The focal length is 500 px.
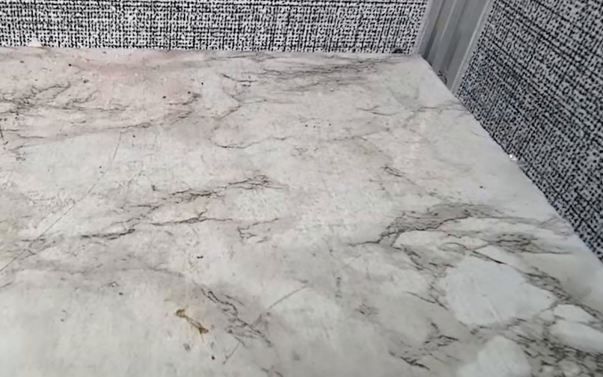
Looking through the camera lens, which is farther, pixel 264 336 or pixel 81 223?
pixel 81 223

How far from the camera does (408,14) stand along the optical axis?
0.517 metres

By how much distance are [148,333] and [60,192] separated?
0.374ft

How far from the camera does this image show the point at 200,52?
0.452m

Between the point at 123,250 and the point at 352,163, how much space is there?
176 millimetres

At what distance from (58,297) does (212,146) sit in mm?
157

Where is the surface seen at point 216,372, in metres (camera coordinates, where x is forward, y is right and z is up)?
(0.225, -0.039, -0.077)

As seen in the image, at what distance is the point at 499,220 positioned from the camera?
0.354 meters

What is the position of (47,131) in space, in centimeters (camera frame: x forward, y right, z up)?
(33.1, -18.3, 3.9)

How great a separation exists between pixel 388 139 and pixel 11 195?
271 millimetres

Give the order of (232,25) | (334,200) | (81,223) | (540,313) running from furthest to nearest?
(232,25) > (334,200) > (540,313) > (81,223)

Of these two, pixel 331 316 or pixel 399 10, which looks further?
pixel 399 10

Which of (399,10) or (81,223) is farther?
(399,10)

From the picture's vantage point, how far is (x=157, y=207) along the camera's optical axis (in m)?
0.296

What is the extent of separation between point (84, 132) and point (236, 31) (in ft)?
0.640

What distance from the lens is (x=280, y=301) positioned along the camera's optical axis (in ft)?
0.871

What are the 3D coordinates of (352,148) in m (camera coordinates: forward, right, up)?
(0.386, 0.032, 0.028)

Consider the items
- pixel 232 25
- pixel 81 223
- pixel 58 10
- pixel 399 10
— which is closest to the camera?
pixel 81 223

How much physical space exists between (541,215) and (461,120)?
0.103m

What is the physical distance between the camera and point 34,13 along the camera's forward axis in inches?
16.31

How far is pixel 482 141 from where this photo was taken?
0.422 m

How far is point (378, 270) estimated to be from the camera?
0.298 metres

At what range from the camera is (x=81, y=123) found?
345mm
